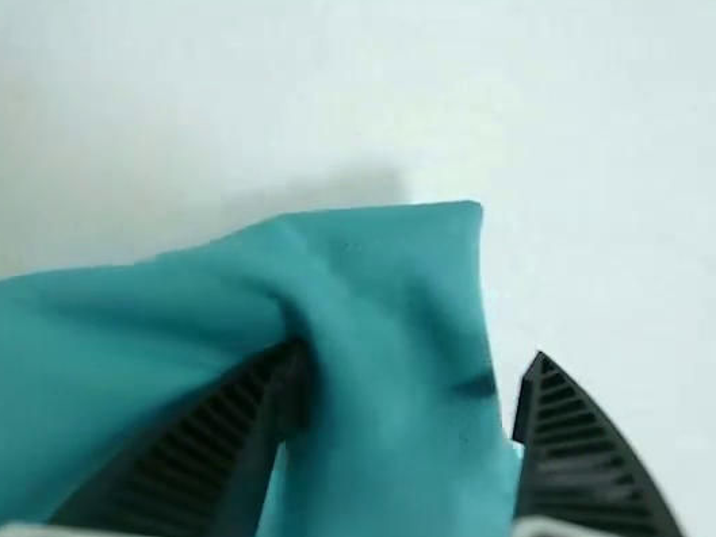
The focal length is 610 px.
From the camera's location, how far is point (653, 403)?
176mm

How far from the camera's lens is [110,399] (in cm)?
12.5

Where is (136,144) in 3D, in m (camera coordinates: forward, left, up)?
(0.134, 0.049, 0.027)

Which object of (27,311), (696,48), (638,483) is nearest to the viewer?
(638,483)

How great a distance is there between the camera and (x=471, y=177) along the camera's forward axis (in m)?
0.16

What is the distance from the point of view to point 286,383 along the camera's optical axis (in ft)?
0.39

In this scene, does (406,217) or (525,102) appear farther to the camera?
(525,102)

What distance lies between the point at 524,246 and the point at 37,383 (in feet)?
0.39

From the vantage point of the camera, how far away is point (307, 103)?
14.4 cm

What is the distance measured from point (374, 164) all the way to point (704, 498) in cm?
13.9

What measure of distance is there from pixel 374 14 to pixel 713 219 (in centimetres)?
11.4

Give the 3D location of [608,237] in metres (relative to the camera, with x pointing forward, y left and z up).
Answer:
(0.171, -0.069, 0.009)

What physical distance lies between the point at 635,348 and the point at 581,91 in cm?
7.3

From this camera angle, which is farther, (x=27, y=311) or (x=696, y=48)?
(x=696, y=48)

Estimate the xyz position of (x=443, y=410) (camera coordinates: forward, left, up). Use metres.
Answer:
(0.140, -0.020, -0.033)

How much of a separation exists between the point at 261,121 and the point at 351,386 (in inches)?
2.52

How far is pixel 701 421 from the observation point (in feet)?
0.59

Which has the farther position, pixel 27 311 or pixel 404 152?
pixel 404 152

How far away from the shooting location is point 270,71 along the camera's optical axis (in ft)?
0.47

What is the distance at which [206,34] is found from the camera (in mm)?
137

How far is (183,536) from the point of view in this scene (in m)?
0.08

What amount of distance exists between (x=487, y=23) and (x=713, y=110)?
0.07 metres

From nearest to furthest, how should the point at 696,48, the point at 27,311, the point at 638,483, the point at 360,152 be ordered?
the point at 638,483 → the point at 27,311 → the point at 360,152 → the point at 696,48
